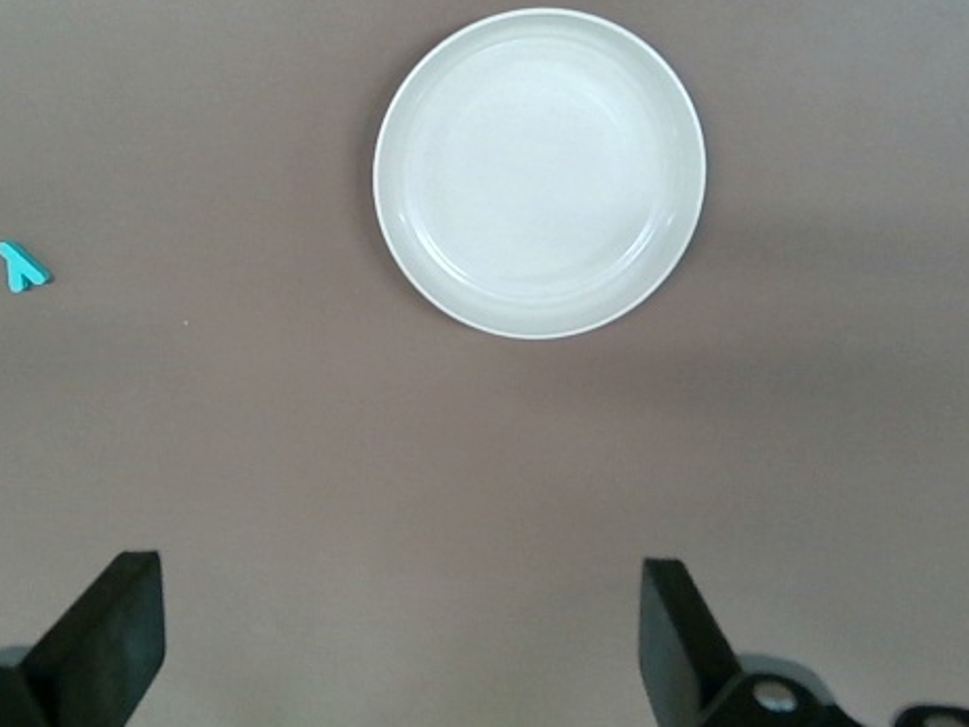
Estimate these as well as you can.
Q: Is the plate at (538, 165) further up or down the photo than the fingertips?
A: Up
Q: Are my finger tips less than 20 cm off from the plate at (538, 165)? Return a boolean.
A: False
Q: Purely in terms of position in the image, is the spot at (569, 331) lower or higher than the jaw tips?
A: Higher
